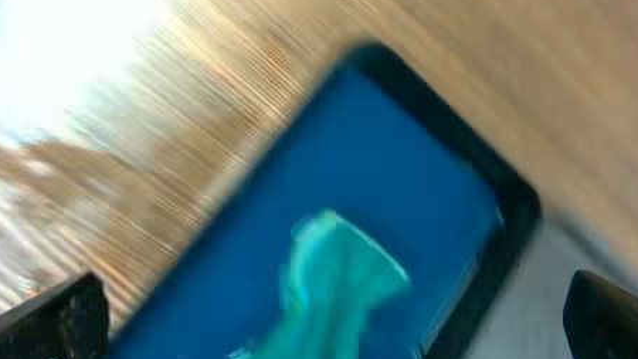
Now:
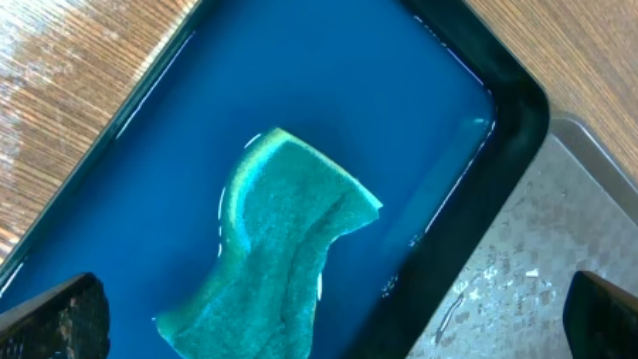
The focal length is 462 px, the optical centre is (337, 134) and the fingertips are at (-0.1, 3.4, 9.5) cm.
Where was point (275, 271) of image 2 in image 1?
[326, 322]
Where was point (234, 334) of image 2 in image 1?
out of view
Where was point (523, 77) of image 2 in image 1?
[513, 175]
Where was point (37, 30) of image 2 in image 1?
[168, 137]
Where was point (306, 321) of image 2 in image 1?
out of view
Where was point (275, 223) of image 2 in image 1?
[327, 281]
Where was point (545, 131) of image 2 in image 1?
[536, 215]
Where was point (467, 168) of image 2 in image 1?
[480, 252]
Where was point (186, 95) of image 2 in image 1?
[268, 189]
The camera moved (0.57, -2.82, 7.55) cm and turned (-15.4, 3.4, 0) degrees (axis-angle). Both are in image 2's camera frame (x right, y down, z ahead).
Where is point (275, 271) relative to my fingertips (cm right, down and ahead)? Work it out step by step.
Same point in image 1: (326, 322)
Lens distortion: small
Without the rotation = (326, 322) rotated by (15.4, -3.4, 0) degrees = (300, 189)
Parallax in y = 189 - 271 = -82 px
Pixels from centre = 189 - 134 = 55 px
Depth = (focal length * move down - pixels from centre * move ahead) / parallax = (462 * (-2.82) - 55 * 7.55) / (-82) = (-1302.84 - 415.25) / (-82) = -1718.09 / (-82) = 21.0 cm
Right of the camera = (x - centre x) * depth / focal length = (275 - 337) * 21.0 / 462 = -2.8 cm
Down from the camera = (y - centre y) * depth / focal length = (271 - 134) * 21.0 / 462 = 6.2 cm
Offset = (right, down, depth) - fingertips = (-2.8, 6.2, 21.0) - (-0.1, 3.4, 9.5) = (-2.7, 2.8, 11.5) cm
Is that point where the fingertips would close? no
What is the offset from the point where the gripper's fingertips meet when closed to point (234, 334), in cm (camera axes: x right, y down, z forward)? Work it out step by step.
Same point in image 1: out of view, so can't triangulate
Depth by eye: about 21.1 cm
Right of the camera = (x - centre x) * depth / focal length = (234 - 337) * 21.1 / 462 = -4.7 cm
Down from the camera = (y - centre y) * depth / focal length = (334 - 134) * 21.1 / 462 = 9.1 cm
Offset = (right, down, depth) - fingertips = (-4.7, 9.1, 21.1) - (-0.1, 3.4, 9.5) = (-4.6, 5.7, 11.6) cm
Is that point where the fingertips would close? no
